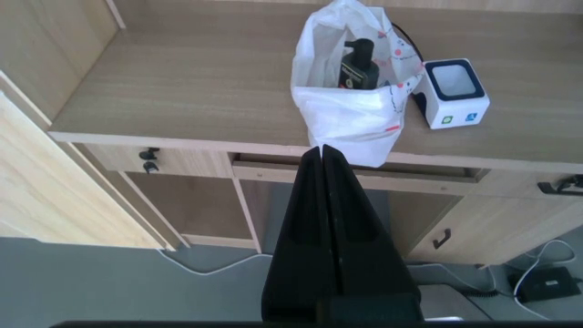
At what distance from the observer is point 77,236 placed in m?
1.01

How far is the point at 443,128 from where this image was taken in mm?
535

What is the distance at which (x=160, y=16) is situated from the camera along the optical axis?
75.5cm

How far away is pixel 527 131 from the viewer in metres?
0.54

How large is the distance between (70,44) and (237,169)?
401 mm

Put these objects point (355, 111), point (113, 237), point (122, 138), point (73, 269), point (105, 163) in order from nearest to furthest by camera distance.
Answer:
1. point (355, 111)
2. point (122, 138)
3. point (105, 163)
4. point (113, 237)
5. point (73, 269)

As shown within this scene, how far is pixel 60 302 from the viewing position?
3.416 ft

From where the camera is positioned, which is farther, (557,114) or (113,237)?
(113,237)

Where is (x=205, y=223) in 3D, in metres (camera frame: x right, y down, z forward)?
(-0.292, 0.192, 1.064)

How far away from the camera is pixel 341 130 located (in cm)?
45.9

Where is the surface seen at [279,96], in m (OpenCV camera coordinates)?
(-0.019, -0.141, 0.589)

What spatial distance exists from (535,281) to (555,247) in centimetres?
28.3

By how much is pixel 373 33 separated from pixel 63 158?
0.67 m

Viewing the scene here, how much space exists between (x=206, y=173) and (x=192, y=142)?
12.4 centimetres

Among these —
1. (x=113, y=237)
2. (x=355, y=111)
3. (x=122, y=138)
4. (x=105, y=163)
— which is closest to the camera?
(x=355, y=111)

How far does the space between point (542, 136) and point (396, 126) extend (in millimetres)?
286

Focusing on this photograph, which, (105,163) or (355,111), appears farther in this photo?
(105,163)

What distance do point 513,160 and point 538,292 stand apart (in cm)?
79.7

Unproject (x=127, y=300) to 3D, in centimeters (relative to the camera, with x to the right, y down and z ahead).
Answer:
(-55.1, 45.0, 104.0)

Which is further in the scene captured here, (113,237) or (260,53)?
(113,237)

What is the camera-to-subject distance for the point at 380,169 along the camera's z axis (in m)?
0.62

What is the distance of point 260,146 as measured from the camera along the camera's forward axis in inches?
20.71

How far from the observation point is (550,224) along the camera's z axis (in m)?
0.70
